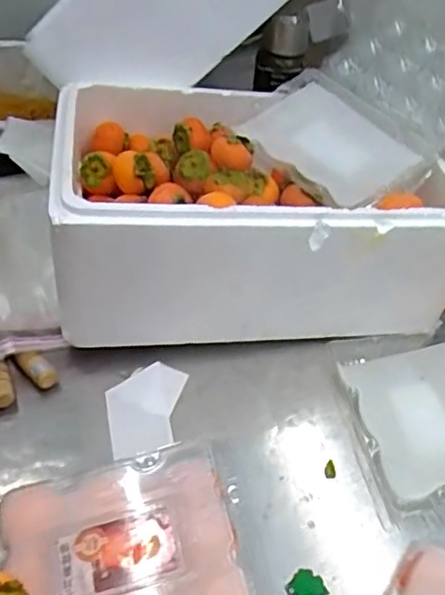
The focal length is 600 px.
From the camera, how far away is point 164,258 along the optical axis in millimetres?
601

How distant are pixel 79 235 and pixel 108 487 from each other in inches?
9.05

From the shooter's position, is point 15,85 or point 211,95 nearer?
point 211,95

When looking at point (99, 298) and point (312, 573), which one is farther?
point (99, 298)

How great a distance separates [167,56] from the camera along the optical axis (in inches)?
41.38

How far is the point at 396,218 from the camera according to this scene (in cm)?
63.1

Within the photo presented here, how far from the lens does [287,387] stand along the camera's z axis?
70.4 centimetres

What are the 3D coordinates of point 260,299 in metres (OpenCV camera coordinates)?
(0.043, 0.003, 0.676)

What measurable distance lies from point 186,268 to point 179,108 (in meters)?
0.261

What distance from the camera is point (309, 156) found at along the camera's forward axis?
728 mm

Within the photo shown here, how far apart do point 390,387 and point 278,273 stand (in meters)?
0.195

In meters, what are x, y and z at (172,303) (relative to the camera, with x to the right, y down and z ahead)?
(-0.054, 0.007, 0.660)

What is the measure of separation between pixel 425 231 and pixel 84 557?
0.458m

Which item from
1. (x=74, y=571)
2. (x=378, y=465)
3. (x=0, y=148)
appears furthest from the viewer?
(x=0, y=148)

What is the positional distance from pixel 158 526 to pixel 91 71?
0.753 meters

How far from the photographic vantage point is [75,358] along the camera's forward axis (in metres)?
0.705

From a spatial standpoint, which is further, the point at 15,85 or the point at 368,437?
the point at 15,85

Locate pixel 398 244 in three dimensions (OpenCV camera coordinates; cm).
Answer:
(19.2, -5.8, 64.8)

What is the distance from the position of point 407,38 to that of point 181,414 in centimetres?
56.4

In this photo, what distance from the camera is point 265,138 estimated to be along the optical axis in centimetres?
74.5

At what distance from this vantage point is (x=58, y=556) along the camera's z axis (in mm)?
483

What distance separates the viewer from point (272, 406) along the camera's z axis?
26.99 inches

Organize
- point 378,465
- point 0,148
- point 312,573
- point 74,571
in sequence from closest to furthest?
point 74,571 < point 312,573 < point 378,465 < point 0,148
